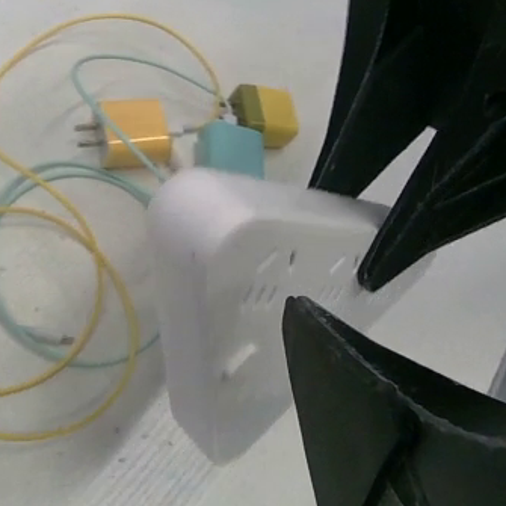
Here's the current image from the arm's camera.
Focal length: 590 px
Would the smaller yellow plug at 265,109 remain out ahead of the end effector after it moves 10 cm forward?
Yes.

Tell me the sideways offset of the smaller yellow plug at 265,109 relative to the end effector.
Right: 8.2 cm.

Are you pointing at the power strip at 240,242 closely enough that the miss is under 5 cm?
Yes.

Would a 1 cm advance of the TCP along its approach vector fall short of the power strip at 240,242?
Yes.

